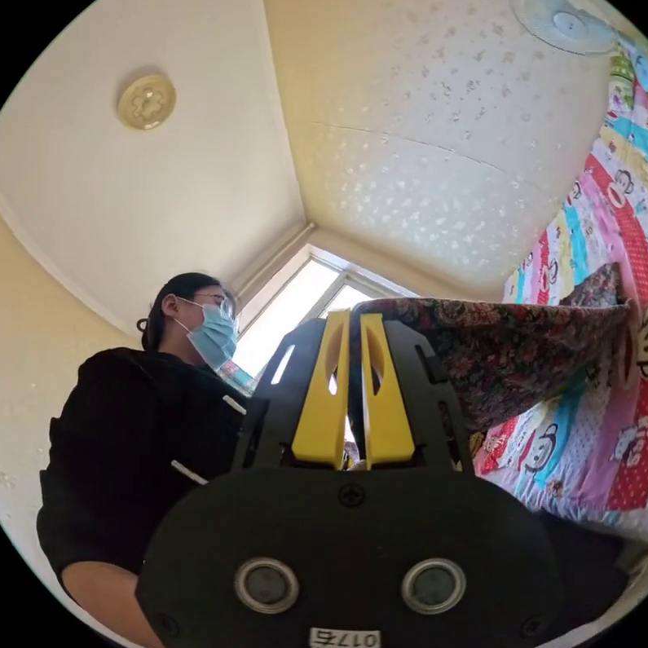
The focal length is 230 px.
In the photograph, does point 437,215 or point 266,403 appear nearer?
point 266,403

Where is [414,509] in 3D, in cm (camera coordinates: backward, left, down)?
(-3.9, -1.9, 4.3)

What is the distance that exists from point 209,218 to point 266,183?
0.621 m

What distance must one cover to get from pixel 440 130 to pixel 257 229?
1.831 m

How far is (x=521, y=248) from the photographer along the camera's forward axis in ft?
3.815

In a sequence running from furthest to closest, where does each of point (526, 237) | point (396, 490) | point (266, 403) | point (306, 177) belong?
1. point (306, 177)
2. point (526, 237)
3. point (266, 403)
4. point (396, 490)

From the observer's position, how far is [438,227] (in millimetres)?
1550

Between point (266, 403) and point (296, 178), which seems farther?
point (296, 178)

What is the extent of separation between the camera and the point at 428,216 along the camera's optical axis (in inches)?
60.27

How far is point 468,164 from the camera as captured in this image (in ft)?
3.316

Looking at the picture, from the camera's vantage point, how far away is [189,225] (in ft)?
5.279

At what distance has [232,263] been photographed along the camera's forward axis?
2.212 meters

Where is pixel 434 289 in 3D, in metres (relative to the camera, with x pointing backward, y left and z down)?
(-1.917, -1.013, -0.315)

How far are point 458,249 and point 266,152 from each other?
183.5 cm

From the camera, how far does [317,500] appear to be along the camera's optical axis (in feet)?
0.145

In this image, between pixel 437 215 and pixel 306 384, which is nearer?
pixel 306 384

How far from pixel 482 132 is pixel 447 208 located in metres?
0.619

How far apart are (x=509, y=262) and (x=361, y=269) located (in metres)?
1.379

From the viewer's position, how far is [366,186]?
166.2 cm

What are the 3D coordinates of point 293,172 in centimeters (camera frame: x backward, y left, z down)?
(-195.3, 34.2, -147.6)

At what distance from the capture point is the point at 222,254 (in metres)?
2.043

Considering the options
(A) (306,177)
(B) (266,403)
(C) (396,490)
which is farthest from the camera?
(A) (306,177)

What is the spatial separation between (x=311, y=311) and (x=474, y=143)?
6.562ft
